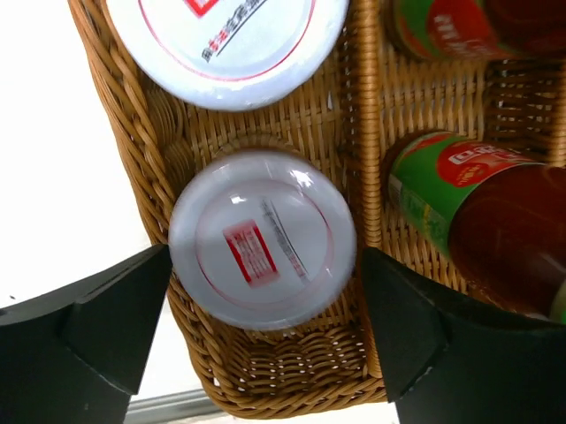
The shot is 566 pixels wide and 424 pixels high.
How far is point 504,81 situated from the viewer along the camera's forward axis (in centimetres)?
18.1

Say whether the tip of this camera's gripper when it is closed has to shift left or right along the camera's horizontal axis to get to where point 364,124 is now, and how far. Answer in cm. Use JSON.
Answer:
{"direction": "right", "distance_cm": 4.2}

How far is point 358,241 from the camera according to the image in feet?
0.62

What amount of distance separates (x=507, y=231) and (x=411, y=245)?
126 millimetres

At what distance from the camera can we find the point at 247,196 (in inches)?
4.48

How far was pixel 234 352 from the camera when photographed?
0.721ft

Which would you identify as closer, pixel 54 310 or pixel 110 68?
pixel 54 310

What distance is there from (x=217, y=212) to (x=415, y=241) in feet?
0.53

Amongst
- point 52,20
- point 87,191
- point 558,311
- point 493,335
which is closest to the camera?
point 493,335

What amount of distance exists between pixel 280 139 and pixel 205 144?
0.138ft

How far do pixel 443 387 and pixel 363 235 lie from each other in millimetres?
101

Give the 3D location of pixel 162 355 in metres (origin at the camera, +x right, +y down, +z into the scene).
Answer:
(-0.087, 0.107, 0.264)

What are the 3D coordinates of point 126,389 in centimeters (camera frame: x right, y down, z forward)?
(-4.8, 5.6, 11.0)

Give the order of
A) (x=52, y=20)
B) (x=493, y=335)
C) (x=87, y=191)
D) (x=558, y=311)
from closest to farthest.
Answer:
(x=493, y=335) → (x=558, y=311) → (x=52, y=20) → (x=87, y=191)

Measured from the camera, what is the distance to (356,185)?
6.82 inches

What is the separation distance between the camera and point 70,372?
0.08m

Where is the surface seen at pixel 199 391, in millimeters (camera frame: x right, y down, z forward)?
(-63, 145, 283)

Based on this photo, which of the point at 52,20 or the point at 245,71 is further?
the point at 52,20

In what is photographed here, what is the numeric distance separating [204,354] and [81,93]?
15.6 cm

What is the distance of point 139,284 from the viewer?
0.12m

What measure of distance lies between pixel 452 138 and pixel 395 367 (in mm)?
117

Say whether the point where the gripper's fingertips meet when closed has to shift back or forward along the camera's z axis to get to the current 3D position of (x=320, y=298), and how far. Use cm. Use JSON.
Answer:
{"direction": "back", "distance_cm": 2.3}

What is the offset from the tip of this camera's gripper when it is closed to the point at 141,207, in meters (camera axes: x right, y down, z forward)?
(-0.053, -0.020, 0.001)

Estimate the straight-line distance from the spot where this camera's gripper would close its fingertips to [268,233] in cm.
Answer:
3.4

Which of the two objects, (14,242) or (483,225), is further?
(14,242)

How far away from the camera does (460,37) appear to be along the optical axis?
121mm

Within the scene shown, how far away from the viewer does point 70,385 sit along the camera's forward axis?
81 mm
